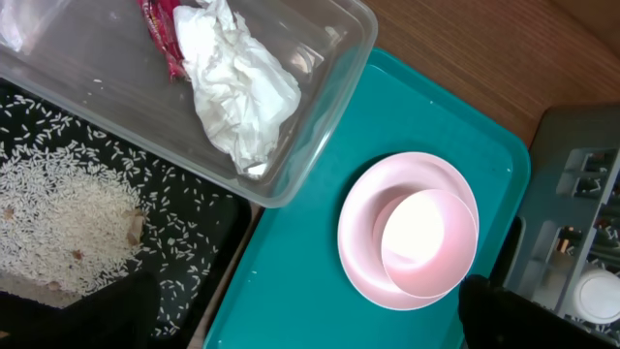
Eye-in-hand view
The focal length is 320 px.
| wrist-cam TCP alignment to the tissue near (246,90) | left by 62 mm, up by 13 mm |
| the teal tray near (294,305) vertical alignment error from the tool axis, hand camera | down by 220 mm |
| tool-frame up/down offset to the red wrapper | up by 53 mm |
| hand lateral shift for the red wrapper | left by 127 mm |
